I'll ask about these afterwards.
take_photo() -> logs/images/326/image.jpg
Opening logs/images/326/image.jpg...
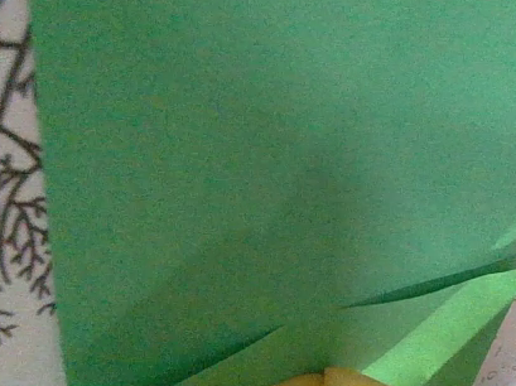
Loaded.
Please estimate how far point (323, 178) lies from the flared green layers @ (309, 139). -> That's roughly 0.7cm.
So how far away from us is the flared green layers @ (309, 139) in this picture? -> It's 6.6cm away.
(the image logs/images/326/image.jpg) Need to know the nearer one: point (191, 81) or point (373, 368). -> The closer one is point (191, 81).
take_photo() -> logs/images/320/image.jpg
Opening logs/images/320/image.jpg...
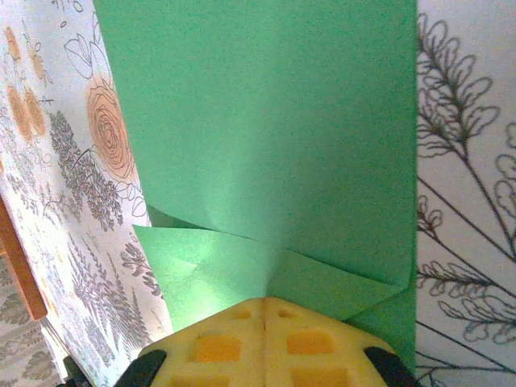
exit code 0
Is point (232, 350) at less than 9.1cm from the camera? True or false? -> true
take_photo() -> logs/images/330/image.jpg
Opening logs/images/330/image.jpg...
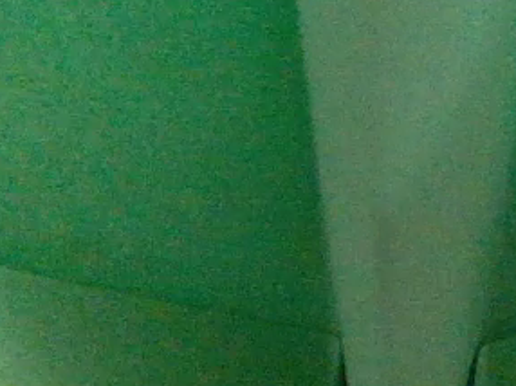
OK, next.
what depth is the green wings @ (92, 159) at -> 9.0cm from the camera.
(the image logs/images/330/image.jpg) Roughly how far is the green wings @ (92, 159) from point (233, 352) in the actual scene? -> Somewhere around 2.9cm.
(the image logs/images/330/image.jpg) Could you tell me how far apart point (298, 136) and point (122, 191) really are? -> About 2.2cm apart.
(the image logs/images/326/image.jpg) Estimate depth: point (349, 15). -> Maybe 6.1cm.
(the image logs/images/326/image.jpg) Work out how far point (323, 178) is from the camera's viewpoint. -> Roughly 7.0cm from the viewpoint.
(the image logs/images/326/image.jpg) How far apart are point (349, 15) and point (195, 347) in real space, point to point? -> I get 5.0cm.
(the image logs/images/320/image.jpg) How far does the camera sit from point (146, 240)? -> The depth is 13.2cm.
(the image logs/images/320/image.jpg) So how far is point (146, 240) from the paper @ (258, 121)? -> Estimated: 8.3cm.
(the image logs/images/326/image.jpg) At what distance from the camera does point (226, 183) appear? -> That's 6.3cm.
